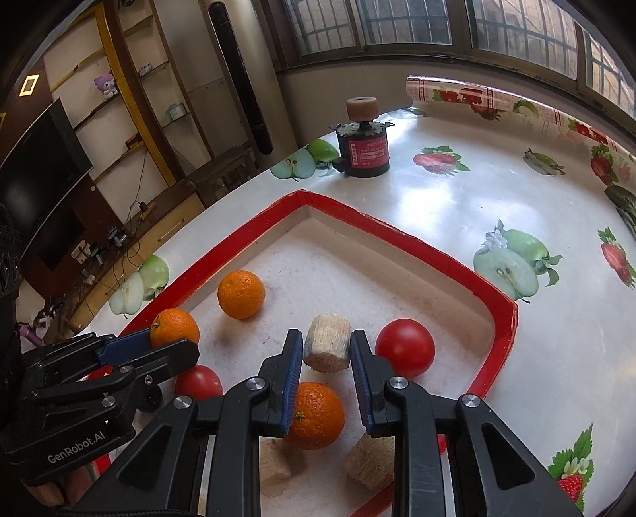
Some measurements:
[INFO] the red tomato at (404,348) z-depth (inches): 4
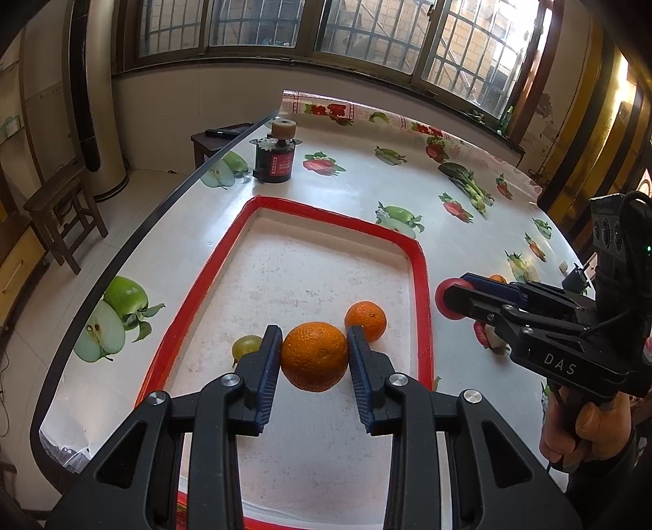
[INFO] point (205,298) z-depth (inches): 8
